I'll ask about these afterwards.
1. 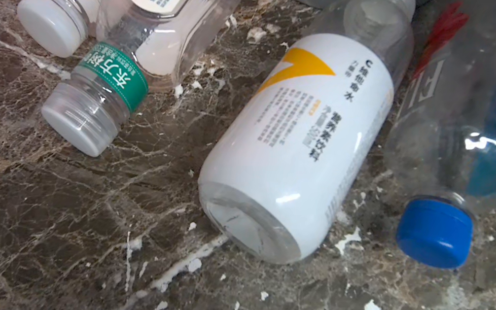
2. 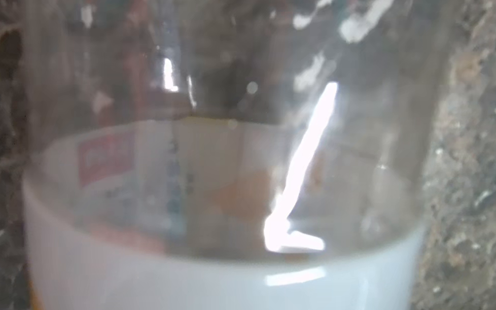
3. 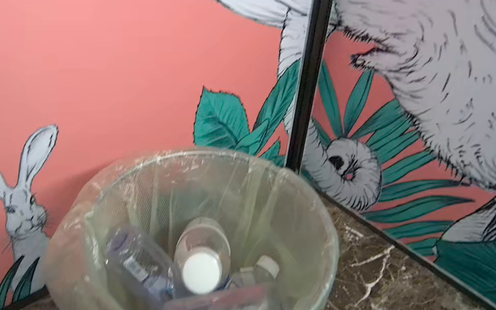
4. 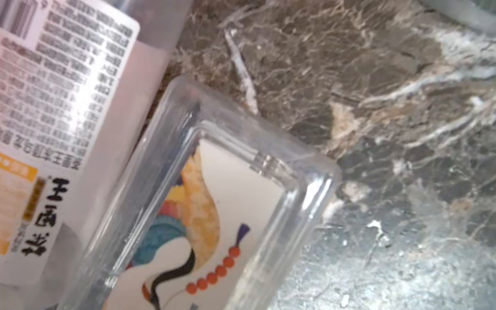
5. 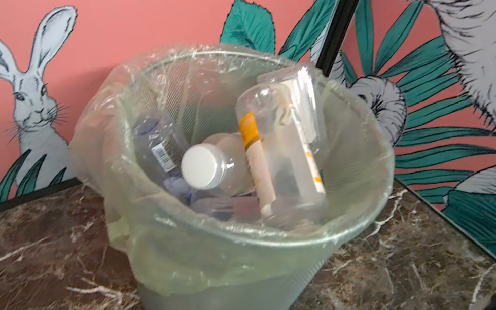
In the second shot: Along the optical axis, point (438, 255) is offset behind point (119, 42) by 3.6 centimeters.
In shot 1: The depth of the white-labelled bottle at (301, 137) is 15.7 centimeters.
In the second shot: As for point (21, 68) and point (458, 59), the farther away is point (458, 59).
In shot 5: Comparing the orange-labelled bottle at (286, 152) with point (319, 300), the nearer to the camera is the orange-labelled bottle at (286, 152).
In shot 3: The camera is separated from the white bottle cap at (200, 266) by 36.0 centimeters.
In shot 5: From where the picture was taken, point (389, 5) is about 75.2 centimeters away.
